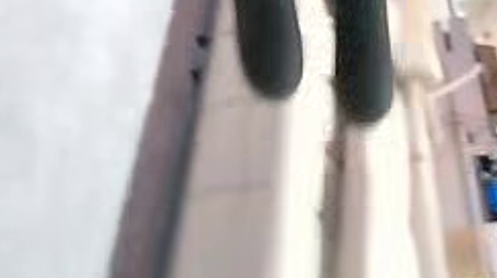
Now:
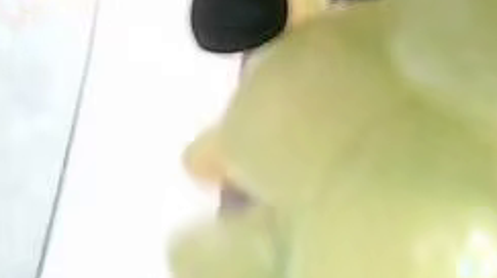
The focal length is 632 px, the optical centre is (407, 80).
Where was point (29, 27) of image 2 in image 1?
out of view
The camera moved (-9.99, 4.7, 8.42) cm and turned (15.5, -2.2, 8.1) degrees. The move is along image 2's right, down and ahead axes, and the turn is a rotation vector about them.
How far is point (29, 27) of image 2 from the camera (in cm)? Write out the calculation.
In image 1: out of view, so can't triangulate
Estimated depth ≈ 60.6 cm
